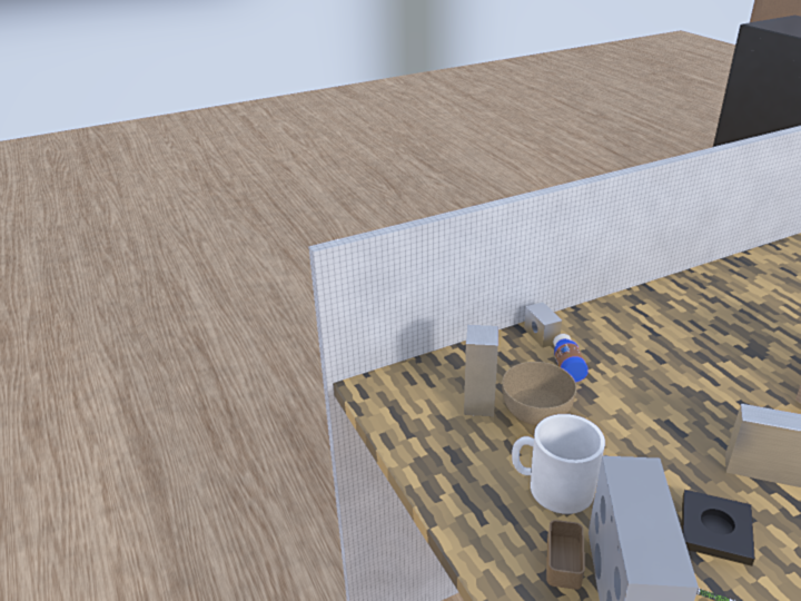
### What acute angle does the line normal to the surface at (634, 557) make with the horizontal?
90°.

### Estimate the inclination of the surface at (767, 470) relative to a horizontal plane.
90°.

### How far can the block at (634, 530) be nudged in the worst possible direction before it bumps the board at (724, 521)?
1.8 inches.

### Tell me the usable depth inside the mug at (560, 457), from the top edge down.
3.8 inches.

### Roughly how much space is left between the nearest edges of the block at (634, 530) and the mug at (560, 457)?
1.3 inches.

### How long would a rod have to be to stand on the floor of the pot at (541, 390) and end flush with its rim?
1.8 inches.

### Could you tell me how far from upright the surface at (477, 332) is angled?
90°.

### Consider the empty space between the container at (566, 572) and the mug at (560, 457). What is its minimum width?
1.5 inches.

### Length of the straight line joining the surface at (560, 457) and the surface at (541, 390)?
10.3 inches.

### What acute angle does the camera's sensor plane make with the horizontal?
57°.

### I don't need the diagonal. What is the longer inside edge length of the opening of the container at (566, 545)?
2.9 inches.

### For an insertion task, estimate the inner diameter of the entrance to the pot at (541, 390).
4.3 inches.

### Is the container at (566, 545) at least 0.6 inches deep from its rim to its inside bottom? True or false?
True.

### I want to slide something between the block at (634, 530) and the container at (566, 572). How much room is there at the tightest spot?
0.5 inches.

